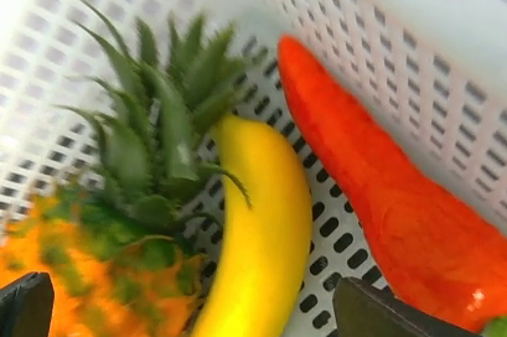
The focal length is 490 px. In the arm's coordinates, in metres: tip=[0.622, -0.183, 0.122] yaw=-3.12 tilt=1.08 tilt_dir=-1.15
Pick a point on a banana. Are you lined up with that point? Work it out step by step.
Banana: pixel (241, 323)
Spot straight below the gripper: (288, 278)
Offset right in the picture ≈ -0.018 m
Offset up in the picture ≈ -0.019 m
Picture right, in the arm's axes = (cos(yaw), sin(yaw)) = (cos(-3.12), sin(-3.12)) = (-1.000, -0.022)
Picture up, in the arm's axes = (-sin(yaw), cos(yaw)) = (0.022, -1.000)
Move = offset right · picture right + offset up · picture up = -0.018 · (-1.000, -0.022) + (-0.019) · (0.022, -1.000) = (0.018, 0.019) m
New position = tip + move = (0.622, -0.183) + (0.018, 0.019) = (0.640, -0.164) m
Length of the move = √(0.018² + 0.019²) = 0.026 m
Lined up (within 0.02 m)? 0.026 ≥ 0.02, so no
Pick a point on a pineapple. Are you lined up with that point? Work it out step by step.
Pineapple: pixel (117, 255)
Spot straight below the gripper: (288, 278)
Offset right in the picture ≈ -0.051 m
Offset up in the picture ≈ 0.010 m
Picture right, in the arm's axes = (cos(yaw), sin(yaw)) = (cos(-3.12), sin(-3.12)) = (-1.000, -0.022)
Picture up, in the arm's axes = (-sin(yaw), cos(yaw)) = (0.022, -1.000)
Move = offset right · picture right + offset up · picture up = -0.051 · (-1.000, -0.022) + 0.010 · (0.022, -1.000) = (0.051, -0.009) m
New position = tip + move = (0.622, -0.183) + (0.051, -0.009) = (0.673, -0.192) m
Length of the move = √(0.051² + (-0.009)²) = 0.052 m
Lined up (within 0.02 m)? 0.052 ≥ 0.02, so no
